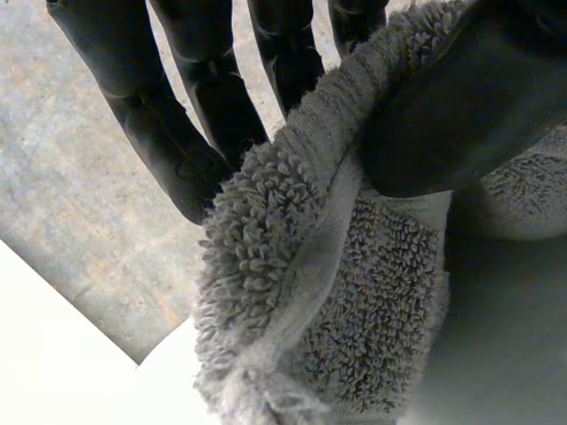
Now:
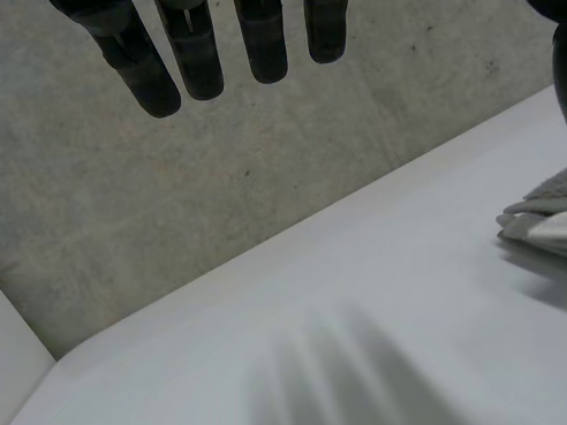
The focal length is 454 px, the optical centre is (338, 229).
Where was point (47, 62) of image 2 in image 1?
[75, 105]
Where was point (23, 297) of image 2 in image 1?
[100, 315]
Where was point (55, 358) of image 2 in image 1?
[138, 363]
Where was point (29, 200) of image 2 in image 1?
[86, 230]
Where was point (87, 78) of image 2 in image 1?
[111, 112]
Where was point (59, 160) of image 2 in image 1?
[103, 190]
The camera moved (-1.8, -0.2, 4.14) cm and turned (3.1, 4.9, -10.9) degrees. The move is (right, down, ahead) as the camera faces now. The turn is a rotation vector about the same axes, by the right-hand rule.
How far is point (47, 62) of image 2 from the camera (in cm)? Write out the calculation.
In image 1: (75, 105)
Lens distortion: small
Without the rotation = (75, 105) rotated by (-3.1, -4.9, 10.9) degrees = (53, 72)
Shift in y = 72 - 62 = 10 px
Pixels from centre = 72 - 229 = -157 px
Depth = (focal length * move down - pixels from centre * move ahead) / shift = (454 * (-0.2) - (-157) * 4.14) / 10 = (-90.8 - (-649.98)) / 10 = 559.18 / 10 = 55.9 cm
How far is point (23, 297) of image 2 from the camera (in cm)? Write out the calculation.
In image 1: (100, 315)
Lens distortion: small
Without the rotation = (100, 315) rotated by (-3.1, -4.9, 10.9) degrees = (30, 292)
Shift in x = 30 - 23 = 7 px, too small to triangulate
Estimated depth ~ 60.6 cm
